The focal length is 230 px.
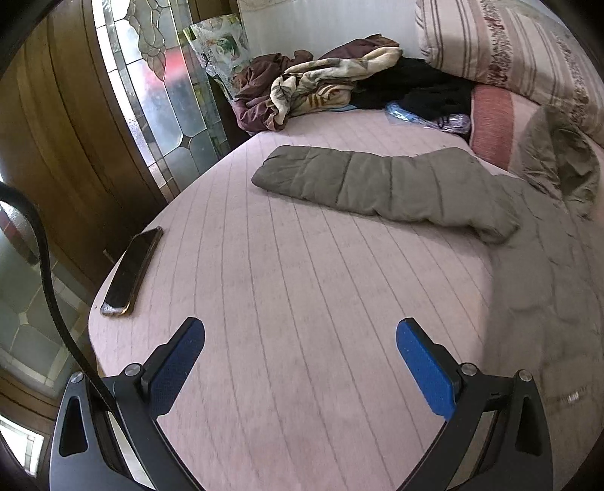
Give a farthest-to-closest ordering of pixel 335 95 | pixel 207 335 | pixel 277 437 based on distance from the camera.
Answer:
pixel 335 95
pixel 207 335
pixel 277 437

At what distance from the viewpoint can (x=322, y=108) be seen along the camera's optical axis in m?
0.553

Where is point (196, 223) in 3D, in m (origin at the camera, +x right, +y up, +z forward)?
(-0.166, 0.045, 0.341)

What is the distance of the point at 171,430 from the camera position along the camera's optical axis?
148mm

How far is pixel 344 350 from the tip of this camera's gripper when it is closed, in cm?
8.9

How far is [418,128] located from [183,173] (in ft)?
2.580

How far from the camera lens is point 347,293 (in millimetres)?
228

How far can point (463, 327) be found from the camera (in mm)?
181

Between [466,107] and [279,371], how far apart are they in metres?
0.730

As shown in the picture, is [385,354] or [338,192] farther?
[338,192]

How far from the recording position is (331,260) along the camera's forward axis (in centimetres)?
25.8

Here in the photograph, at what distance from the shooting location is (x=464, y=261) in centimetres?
23.3

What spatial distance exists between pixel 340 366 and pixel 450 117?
0.646 meters

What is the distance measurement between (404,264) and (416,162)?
7.20 inches

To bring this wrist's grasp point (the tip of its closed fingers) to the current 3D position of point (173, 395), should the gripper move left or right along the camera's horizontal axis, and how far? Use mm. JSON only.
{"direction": "left", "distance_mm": 49}

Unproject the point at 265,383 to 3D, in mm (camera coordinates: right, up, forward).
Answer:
(-31, -116, 179)

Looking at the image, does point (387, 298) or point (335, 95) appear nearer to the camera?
point (387, 298)

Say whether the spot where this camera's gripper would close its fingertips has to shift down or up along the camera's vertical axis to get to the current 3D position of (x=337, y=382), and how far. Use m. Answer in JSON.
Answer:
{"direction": "down", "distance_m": 0.076}

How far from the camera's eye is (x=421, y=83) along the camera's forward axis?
18.28 inches

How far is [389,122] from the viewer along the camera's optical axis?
1.598 feet

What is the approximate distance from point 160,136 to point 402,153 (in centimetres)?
73.8

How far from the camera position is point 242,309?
23.1 centimetres

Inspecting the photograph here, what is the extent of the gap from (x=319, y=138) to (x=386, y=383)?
479 millimetres

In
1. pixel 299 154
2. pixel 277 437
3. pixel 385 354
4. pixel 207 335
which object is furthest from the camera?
pixel 299 154

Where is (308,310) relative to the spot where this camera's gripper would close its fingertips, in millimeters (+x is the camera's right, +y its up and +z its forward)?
(8, -23, 91)

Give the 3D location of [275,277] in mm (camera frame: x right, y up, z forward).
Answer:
(-29, -28, 253)

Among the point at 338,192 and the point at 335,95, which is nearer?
the point at 338,192
